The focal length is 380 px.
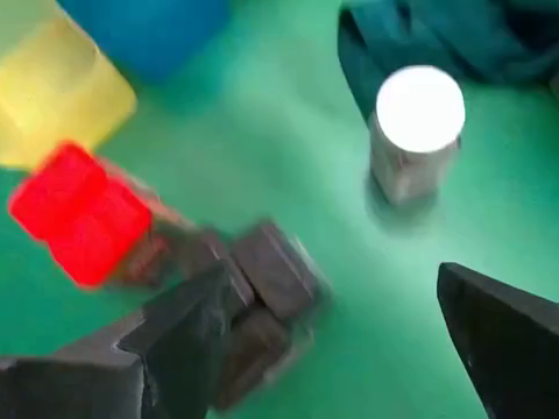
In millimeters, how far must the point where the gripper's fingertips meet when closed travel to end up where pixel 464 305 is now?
35

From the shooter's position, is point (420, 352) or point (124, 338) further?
point (420, 352)

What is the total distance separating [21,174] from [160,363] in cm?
40.0

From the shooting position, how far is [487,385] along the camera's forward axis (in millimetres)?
81

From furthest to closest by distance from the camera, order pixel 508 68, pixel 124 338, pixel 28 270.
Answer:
pixel 28 270 > pixel 508 68 > pixel 124 338

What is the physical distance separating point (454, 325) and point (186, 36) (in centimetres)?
34.3

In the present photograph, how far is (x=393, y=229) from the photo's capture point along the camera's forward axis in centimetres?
28.9

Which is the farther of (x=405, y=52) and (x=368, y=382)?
(x=405, y=52)

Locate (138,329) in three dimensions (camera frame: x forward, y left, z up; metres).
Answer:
(0.066, 0.024, -0.021)

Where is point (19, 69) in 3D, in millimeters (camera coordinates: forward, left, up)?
(414, 276, 149)

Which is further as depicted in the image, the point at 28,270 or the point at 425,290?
the point at 28,270

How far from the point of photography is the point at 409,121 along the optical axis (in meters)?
0.196

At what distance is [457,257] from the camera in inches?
10.77

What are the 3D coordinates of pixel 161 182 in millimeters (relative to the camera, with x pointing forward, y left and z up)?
(346, 106, 25)

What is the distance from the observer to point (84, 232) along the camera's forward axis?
253 mm

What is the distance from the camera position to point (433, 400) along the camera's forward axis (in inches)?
9.99

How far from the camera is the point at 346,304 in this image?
0.284 meters

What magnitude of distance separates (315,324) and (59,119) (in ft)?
0.866

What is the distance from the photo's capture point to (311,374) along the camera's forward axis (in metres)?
0.277

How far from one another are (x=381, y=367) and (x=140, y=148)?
0.921 ft

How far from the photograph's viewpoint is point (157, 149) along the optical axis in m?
0.355

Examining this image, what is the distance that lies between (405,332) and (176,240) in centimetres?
18.4

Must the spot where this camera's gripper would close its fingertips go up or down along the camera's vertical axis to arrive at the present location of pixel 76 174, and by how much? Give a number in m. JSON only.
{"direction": "up", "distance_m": 0.043}

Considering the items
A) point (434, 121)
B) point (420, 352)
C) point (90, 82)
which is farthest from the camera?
point (90, 82)

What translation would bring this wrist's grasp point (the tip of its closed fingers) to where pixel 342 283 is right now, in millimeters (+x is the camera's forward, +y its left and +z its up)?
(180, -33, -38)

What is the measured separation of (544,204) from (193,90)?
0.313m

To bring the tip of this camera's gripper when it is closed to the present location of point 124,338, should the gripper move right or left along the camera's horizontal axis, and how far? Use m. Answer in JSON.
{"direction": "left", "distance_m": 0.042}
